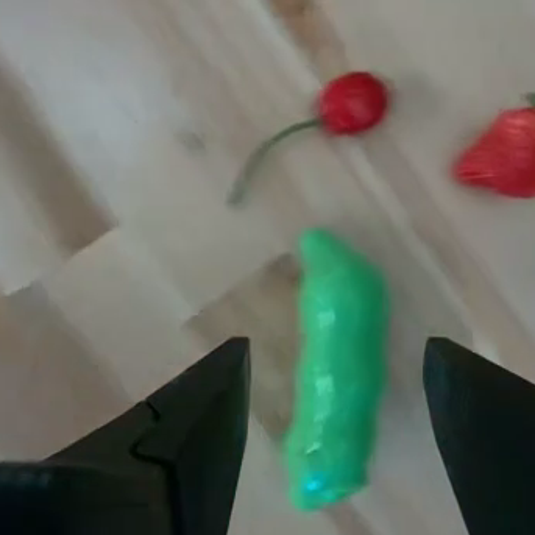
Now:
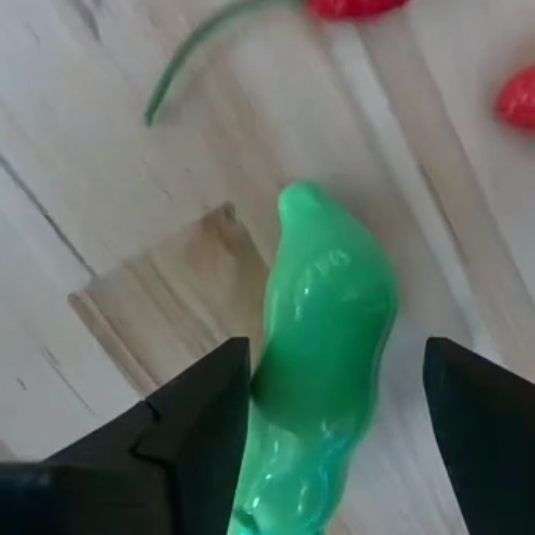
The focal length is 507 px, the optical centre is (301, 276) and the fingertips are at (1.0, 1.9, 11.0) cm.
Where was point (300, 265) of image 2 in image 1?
[319, 286]
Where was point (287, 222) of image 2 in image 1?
[307, 257]
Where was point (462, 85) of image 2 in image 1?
[430, 164]
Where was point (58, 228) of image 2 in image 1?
[177, 276]
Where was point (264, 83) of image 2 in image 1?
[302, 175]
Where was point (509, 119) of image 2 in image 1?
[464, 181]
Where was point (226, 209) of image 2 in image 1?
[285, 257]
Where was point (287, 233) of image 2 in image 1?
[309, 264]
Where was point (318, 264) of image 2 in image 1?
[333, 284]
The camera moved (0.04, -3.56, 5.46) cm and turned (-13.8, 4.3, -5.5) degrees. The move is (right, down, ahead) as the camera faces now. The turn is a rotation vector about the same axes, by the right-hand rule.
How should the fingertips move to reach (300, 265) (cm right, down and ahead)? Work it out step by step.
Same point in image 1: (319, 286)
Lens distortion: small
With the camera's turn undone = (319, 286) rotated by (13.8, -4.3, 5.5) degrees = (286, 162)
Parallax in y = 162 - 265 = -103 px
Pixels from centre = 162 - 276 = -114 px
Depth = (focal length * move down - pixels from centre * move ahead) / parallax = (507 * (-3.56) - (-114) * 5.46) / (-103) = (-1804.92 - (-622.44)) / (-103) = -1182.48 / (-103) = 11.5 cm
Right of the camera = (x - centre x) * depth / focal length = (300 - 301) * 11.5 / 507 = 0.0 cm
Down from the camera = (y - centre y) * depth / focal length = (265 - 276) * 11.5 / 507 = -0.2 cm
Offset = (right, down, depth) - fingertips = (0.0, -0.2, 11.5) - (1.0, 1.9, 11.0) = (-1.0, -2.1, 0.5) cm
If I closed now, would that point be between the fingertips? no
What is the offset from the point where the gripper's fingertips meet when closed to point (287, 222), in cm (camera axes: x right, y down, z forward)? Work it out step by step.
Same point in image 1: (307, 257)
Lens distortion: small
With the camera's turn undone = (307, 257) rotated by (13.8, -4.3, 5.5) degrees = (276, 130)
Parallax in y = 130 - 222 = -92 px
Pixels from centre = 130 - 276 = -146 px
Depth = (focal length * move down - pixels from centre * move ahead) / parallax = (507 * (-3.56) - (-146) * 5.46) / (-92) = (-1804.92 - (-797.16)) / (-92) = -1007.76 / (-92) = 11.0 cm
Right of the camera = (x - centre x) * depth / focal length = (287 - 301) * 11.0 / 507 = -0.3 cm
Down from the camera = (y - centre y) * depth / focal length = (222 - 276) * 11.0 / 507 = -1.2 cm
Offset = (right, down, depth) - fingertips = (-0.3, -1.2, 11.0) - (1.0, 1.9, 11.0) = (-1.3, -3.1, 0.0) cm
If I closed now, would that point be between the fingertips? no
